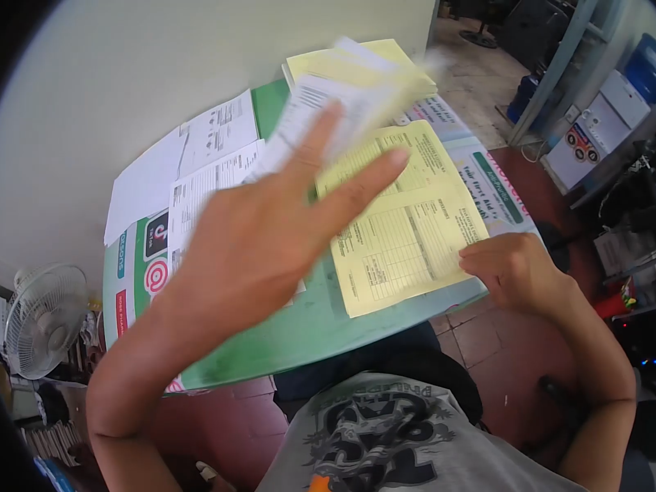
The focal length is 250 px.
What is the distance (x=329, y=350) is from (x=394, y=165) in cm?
25.4

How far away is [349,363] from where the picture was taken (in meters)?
0.435

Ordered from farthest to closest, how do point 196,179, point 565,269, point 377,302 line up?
point 565,269 → point 196,179 → point 377,302

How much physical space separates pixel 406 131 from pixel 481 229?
0.205m

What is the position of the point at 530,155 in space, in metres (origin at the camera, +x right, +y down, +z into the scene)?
(1.230, -0.577, 1.098)

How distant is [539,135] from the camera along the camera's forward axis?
1.056m

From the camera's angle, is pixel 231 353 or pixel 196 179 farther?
pixel 196 179

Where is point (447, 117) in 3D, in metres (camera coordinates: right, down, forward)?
(0.232, -0.262, 0.417)

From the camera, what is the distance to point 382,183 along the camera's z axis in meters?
0.135

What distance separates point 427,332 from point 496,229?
0.272 metres

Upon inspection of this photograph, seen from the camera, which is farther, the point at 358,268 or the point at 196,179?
the point at 196,179

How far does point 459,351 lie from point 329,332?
2.784 ft

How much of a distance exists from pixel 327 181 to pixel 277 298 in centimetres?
6.5

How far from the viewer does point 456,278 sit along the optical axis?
288 mm

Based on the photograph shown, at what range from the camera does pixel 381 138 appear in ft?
1.268

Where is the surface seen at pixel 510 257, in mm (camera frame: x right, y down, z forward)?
(170, 10, 190)

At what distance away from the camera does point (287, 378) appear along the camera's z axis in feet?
1.535

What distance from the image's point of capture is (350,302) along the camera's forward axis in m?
0.302

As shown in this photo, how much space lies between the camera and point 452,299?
307 mm

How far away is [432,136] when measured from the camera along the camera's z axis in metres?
0.363

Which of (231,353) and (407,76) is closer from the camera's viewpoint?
(231,353)

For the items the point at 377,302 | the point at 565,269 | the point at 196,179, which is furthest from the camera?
the point at 565,269

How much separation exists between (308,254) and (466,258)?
22.8 centimetres
